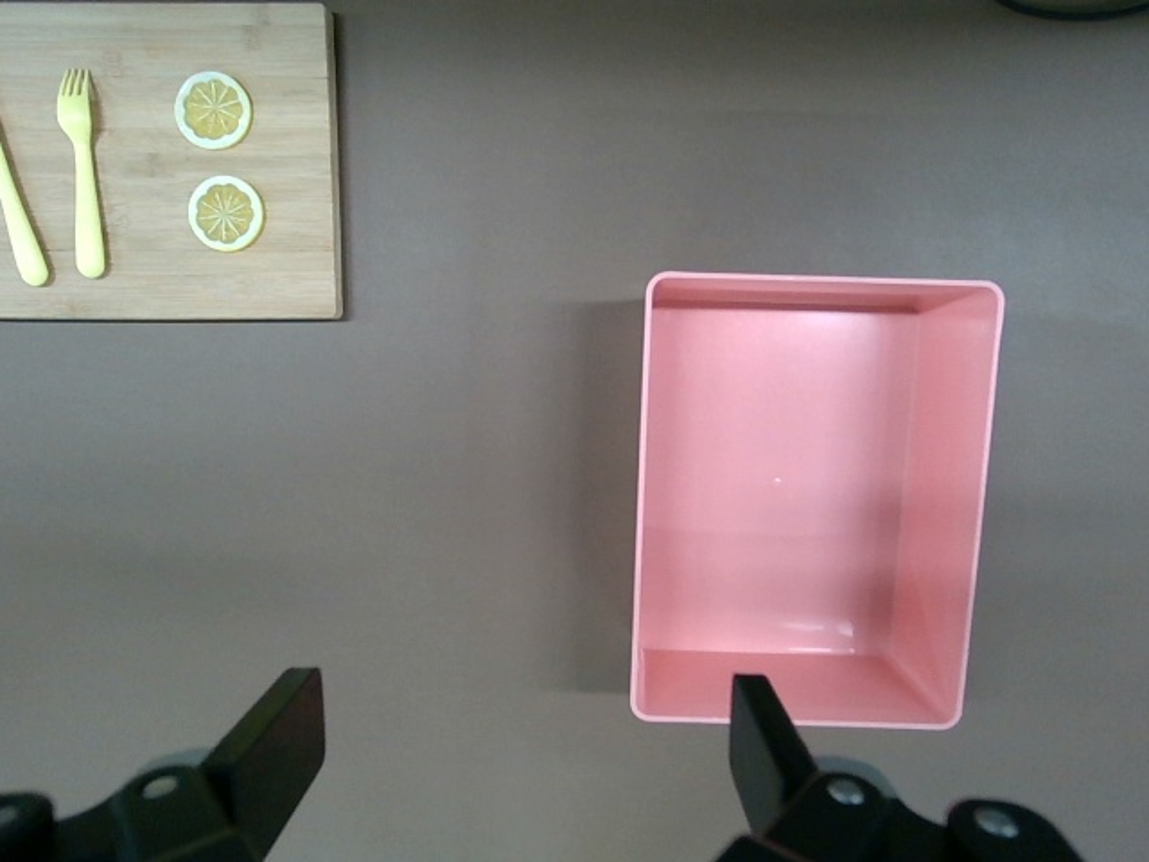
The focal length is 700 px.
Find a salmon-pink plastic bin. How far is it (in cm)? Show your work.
Pixel: (819, 408)
Edges: (638, 495), (980, 506)
Size in pixels = sqrt((980 - 638)^2 + (506 - 495)^2) = 342 px
True size: about 25.4 cm
Distance from the camera = focal length * true size / size in pixels = 700 * 25.4 / 342 = 52.0 cm
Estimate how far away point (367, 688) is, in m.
0.61
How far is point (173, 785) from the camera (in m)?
0.10
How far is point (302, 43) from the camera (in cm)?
53.7
